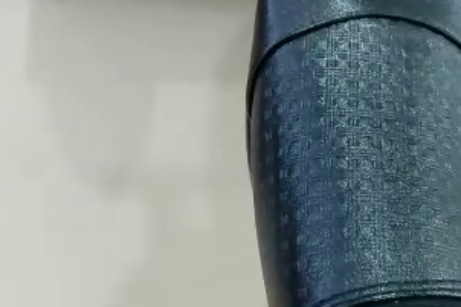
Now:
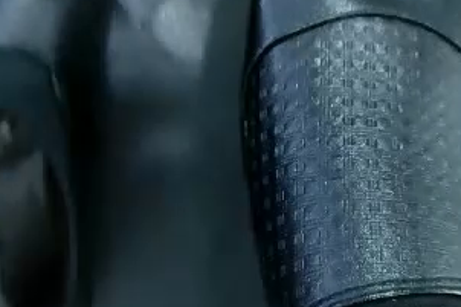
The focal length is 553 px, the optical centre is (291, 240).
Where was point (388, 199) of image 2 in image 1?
moved
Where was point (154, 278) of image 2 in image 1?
out of view
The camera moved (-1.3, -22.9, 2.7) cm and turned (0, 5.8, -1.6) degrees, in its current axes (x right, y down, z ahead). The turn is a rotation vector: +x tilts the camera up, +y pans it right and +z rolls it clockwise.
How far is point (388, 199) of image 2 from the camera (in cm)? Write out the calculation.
Same point in image 1: it moved, so can't triangulate
Depth ≈ 11.5 cm
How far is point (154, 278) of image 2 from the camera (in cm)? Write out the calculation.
Same point in image 1: out of view, so can't triangulate
Depth ≈ 26.3 cm
